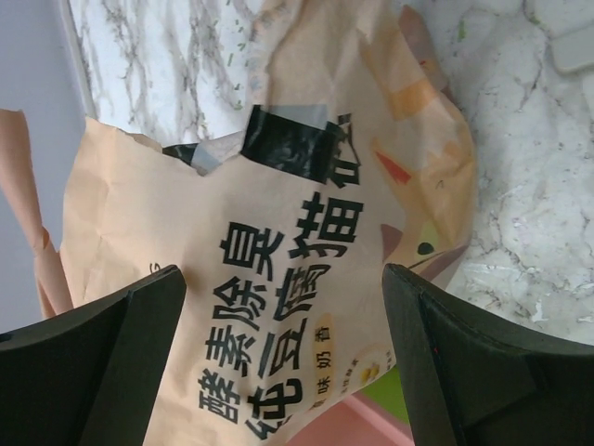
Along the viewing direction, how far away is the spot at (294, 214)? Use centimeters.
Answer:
12.9 centimeters
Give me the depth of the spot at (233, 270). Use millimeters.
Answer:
138 millimeters
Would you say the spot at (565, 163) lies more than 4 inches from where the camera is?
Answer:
yes
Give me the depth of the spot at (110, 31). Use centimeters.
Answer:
42.6 centimeters
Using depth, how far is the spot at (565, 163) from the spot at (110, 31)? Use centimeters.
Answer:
47.9 centimeters
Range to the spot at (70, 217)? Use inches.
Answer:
6.6 inches
